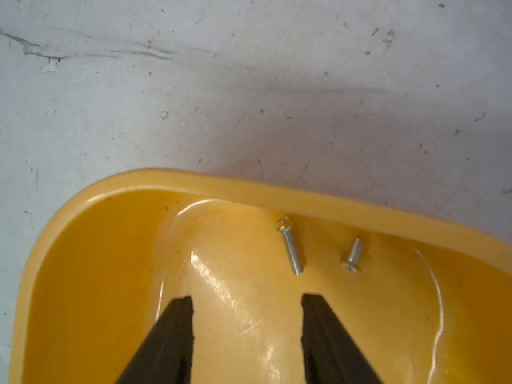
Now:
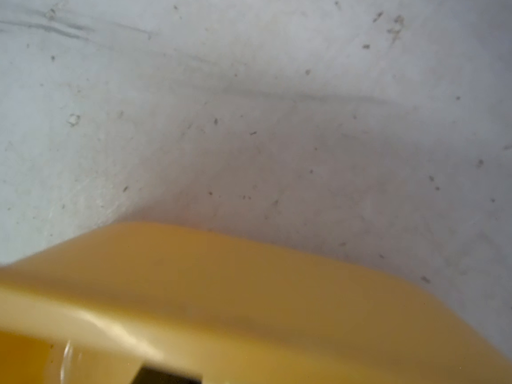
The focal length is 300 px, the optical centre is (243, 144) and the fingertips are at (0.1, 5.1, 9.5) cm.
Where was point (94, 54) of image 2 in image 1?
[177, 69]
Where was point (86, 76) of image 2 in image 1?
[172, 84]
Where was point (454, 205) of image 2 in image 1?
[439, 164]
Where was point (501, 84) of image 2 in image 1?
[469, 74]
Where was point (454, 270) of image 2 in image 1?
[442, 212]
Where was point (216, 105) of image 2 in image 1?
[262, 99]
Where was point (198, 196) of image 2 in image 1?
[250, 164]
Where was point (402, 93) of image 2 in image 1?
[395, 84]
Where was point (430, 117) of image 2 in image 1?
[417, 100]
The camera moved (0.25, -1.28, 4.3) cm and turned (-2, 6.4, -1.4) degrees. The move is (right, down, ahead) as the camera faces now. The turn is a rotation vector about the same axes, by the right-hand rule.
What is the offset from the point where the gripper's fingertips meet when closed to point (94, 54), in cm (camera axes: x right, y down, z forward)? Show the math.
Match in image 1: (177, 69)
Lens distortion: small
With the camera's turn undone = (177, 69) rotated by (2, -6.4, 1.4) degrees = (142, 53)
Parallax in x = 142 - 94 = 48 px
Pixels from centre = 142 - 243 = -101 px
Depth = (focal length * move right - pixels from centre * move ahead) / parallax = (300 * 0.25 - (-101) * 4.3) / 48 = (75 - (-434.3)) / 48 = 509.3 / 48 = 10.6 cm
Right of the camera ≈ -5.3 cm
Down from the camera ≈ -2.9 cm
Offset = (right, down, depth) - fingertips = (-5.3, -2.9, 10.6) - (0.1, 5.1, 9.5) = (-5.4, -8.0, 1.1) cm
Between the fingers? no
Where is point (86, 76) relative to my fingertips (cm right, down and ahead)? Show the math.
Match in image 1: (172, 84)
Lens distortion: small
With the camera's turn undone = (172, 84) rotated by (2, -6.4, 1.4) degrees = (136, 69)
Parallax in x = 136 - 86 = 50 px
Pixels from centre = 136 - 243 = -107 px
Depth = (focal length * move right - pixels from centre * move ahead) / parallax = (300 * 0.25 - (-107) * 4.3) / 50 = (75 - (-460.1)) / 50 = 535.1 / 50 = 10.7 cm
Right of the camera = (x - centre x) * depth / focal length = (86 - 243) * 10.7 / 300 = -5.6 cm
Down from the camera = (y - centre y) * depth / focal length = (76 - 144) * 10.7 / 300 = -2.4 cm
Offset = (right, down, depth) - fingertips = (-5.6, -2.4, 10.7) - (0.1, 5.1, 9.5) = (-5.7, -7.5, 1.2) cm
Between the fingers? no
